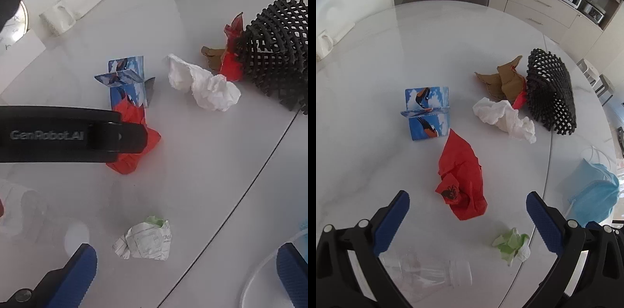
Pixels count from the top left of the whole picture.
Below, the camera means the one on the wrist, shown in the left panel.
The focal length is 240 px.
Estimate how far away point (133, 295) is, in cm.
17.2
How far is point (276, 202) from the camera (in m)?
0.176
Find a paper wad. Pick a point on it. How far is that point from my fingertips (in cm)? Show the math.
Where the fingertips would meet: pixel (187, 247), depth ≈ 12.9 cm
Paper wad: pixel (144, 240), depth ≈ 15.5 cm
Ahead = object depth - fingertip depth = 15.5 - 12.9 = 2.6 cm
Right of the fingertips ≈ -2.9 cm
Down from the fingertips ≈ 0.3 cm
Distance = √(ahead² + right² + down²) = √(2.6² + (-2.9)² + 0.3²) = 3.9 cm
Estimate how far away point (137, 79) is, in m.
0.243
